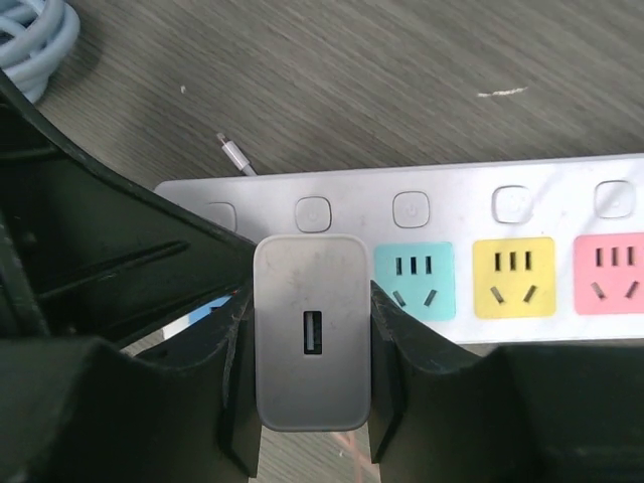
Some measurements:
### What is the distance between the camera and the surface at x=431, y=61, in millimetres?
192 mm

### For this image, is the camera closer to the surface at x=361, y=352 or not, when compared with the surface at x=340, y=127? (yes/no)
Yes

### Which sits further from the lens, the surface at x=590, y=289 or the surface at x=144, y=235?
The surface at x=590, y=289

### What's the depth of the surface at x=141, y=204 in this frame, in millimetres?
131 mm

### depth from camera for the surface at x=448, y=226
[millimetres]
166 mm

